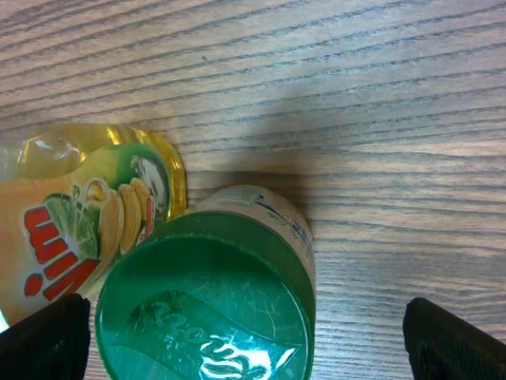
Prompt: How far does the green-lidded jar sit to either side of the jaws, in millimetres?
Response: Maybe 14 mm left.

